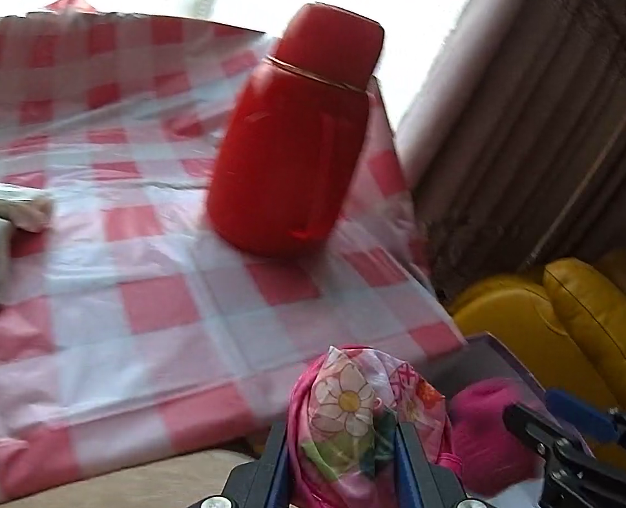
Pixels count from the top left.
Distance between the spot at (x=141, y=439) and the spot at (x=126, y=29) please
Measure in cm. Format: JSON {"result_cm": 58.7}
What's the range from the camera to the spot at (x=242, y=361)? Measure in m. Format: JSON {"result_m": 0.257}
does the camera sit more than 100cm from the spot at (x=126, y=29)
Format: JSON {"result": false}
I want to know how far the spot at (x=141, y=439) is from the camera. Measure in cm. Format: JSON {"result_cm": 18.9}
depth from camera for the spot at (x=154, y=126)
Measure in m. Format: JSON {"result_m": 0.517}
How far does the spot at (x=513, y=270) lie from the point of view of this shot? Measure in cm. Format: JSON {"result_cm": 149.7}
